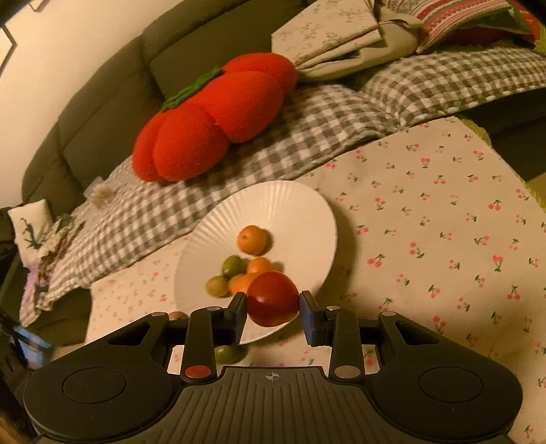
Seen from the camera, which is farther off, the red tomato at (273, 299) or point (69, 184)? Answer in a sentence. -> Of the red tomato at (273, 299) and point (69, 184), the camera is farther from point (69, 184).
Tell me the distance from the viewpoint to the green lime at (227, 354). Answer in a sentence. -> The range from the camera to the green lime at (227, 354) is 0.238 meters.
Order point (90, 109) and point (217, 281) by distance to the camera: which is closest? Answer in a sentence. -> Between point (90, 109) and point (217, 281), the one closer to the camera is point (217, 281).
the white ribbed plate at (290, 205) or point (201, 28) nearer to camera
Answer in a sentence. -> Between the white ribbed plate at (290, 205) and point (201, 28), the one more in the foreground is the white ribbed plate at (290, 205).
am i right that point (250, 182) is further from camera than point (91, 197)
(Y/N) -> N
